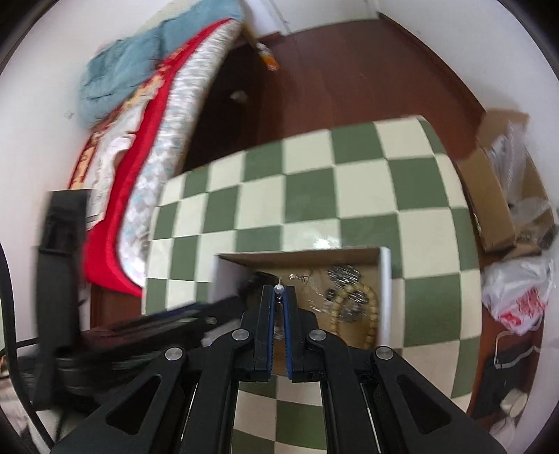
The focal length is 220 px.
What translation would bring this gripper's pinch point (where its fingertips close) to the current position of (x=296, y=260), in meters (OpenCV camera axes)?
(0.019, -0.012, 0.099)

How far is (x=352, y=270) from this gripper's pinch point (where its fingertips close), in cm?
13.6

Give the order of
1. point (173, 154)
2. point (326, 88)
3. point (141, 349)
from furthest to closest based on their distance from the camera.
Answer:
point (326, 88) > point (173, 154) > point (141, 349)

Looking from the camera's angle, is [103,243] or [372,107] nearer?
[103,243]

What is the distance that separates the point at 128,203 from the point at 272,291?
528 mm

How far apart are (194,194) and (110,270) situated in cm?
31.5

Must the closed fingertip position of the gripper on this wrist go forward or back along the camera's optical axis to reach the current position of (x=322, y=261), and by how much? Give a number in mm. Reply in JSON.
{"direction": "forward", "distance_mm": 100}

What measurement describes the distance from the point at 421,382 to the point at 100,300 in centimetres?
207.2

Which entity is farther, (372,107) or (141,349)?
(372,107)

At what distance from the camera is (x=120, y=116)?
95.7cm

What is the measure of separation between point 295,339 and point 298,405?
225 mm

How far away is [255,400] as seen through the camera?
0.777ft

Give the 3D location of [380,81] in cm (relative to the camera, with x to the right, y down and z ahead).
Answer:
(53.8, -81.4, 81.3)

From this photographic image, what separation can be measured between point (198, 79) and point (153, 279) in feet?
2.55

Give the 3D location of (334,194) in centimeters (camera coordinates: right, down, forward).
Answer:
(7.5, -5.7, 27.6)

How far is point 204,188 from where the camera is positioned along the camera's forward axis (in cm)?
38.3

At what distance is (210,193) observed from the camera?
37.3cm

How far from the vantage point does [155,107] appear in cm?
58.3

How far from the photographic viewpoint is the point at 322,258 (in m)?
0.22

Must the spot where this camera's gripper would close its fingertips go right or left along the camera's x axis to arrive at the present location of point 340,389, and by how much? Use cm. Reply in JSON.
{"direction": "right", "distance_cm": 1.7}

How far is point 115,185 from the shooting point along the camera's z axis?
19.40 inches

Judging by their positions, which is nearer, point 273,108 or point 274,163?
point 274,163

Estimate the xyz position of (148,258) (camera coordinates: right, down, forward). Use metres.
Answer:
(-0.281, 0.046, 0.407)

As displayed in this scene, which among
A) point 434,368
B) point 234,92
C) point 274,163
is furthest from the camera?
point 234,92

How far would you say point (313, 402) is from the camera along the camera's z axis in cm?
20.9

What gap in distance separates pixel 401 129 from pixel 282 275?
280mm

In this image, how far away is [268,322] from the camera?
0.09 m
